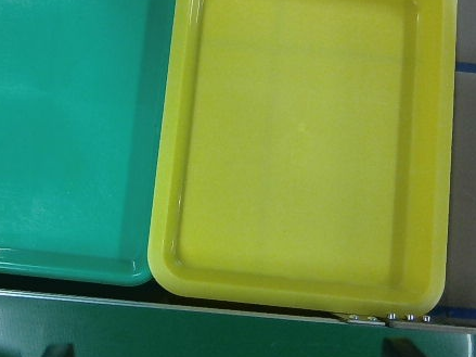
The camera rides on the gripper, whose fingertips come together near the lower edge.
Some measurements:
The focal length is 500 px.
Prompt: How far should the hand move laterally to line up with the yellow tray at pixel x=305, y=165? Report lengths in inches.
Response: 3.9 inches to the right.

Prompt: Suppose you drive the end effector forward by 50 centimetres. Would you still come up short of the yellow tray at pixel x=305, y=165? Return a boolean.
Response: False

